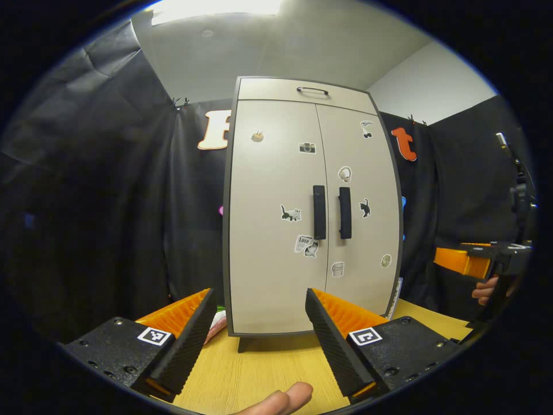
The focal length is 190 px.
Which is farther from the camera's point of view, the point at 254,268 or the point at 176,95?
the point at 176,95

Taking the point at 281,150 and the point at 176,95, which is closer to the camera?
the point at 281,150

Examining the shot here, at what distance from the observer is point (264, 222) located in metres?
0.439

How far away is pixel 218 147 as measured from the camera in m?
0.857

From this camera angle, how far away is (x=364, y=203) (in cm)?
47.4

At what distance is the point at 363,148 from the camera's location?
500 millimetres

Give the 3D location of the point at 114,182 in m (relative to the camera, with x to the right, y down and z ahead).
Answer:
(-0.554, -0.103, 0.447)

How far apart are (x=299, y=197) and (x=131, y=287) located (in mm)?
727

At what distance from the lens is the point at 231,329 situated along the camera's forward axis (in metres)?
0.400

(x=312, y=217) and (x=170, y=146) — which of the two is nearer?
(x=312, y=217)

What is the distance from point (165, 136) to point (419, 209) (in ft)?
4.645

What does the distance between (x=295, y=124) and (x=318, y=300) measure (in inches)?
19.98

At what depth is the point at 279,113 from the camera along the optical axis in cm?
48.6

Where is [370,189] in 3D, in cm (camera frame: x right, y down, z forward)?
(27.3, -6.0, 48.2)

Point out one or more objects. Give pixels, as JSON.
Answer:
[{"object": "table", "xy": [262, 369]}]

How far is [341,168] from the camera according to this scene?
0.481 meters

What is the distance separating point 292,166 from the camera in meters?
0.466

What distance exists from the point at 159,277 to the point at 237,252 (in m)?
0.597
